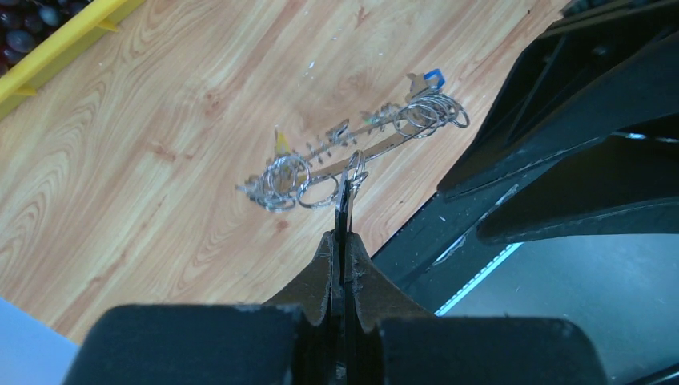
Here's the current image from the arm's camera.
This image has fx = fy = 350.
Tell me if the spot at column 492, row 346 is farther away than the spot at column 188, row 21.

No.

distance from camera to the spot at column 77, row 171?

The camera's distance to the spot at column 77, row 171 comes out to 42.8cm.

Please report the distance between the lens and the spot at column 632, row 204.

From the viewpoint of this photo, the spot at column 632, row 204 is 11.9cm away.

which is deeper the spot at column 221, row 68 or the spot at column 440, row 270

Measured from the camera, the farther of the spot at column 221, row 68 and the spot at column 440, row 270 is the spot at column 440, row 270.

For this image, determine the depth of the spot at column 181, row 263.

The distance between the lens and the spot at column 181, row 263 is 46.1cm.

